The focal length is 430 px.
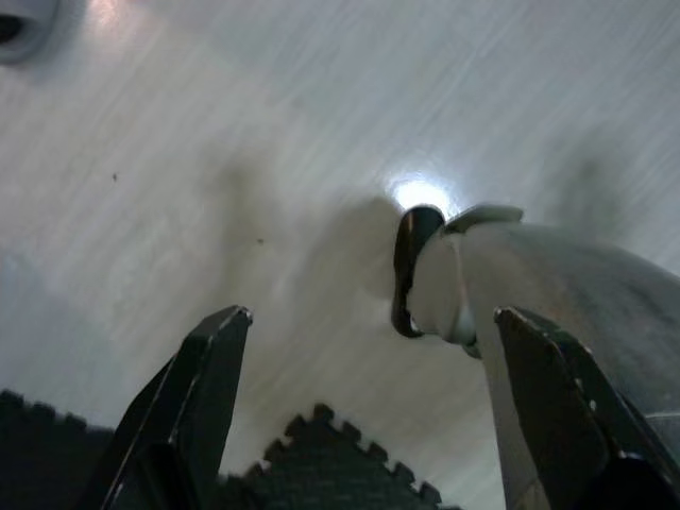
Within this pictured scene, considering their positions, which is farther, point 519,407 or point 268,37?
point 268,37

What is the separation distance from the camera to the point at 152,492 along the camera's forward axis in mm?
69

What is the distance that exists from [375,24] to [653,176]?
0.421 metres

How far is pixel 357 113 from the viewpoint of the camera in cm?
57.0

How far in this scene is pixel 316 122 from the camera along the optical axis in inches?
22.50

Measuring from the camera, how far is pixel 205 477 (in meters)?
0.080

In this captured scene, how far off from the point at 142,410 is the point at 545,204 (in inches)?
23.31

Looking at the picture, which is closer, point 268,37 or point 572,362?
point 572,362

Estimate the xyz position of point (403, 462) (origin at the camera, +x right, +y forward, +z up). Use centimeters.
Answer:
(8.8, 62.2, -30.2)

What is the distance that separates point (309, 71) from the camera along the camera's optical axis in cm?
56.4

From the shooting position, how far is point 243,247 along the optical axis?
1.950 feet

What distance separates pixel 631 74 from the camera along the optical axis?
56.3 cm

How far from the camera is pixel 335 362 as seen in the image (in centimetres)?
61.2

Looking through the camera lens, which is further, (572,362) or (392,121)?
(392,121)

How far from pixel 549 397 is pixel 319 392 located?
564mm

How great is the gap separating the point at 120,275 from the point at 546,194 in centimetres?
59.6

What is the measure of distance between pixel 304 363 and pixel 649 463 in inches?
22.53

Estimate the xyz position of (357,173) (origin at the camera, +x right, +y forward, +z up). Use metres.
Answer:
(0.020, 0.585, 0.107)

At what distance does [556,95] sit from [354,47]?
0.274 meters

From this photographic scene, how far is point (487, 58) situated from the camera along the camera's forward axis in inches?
22.05

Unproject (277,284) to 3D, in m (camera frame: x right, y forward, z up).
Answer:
(-0.090, 0.605, -0.043)
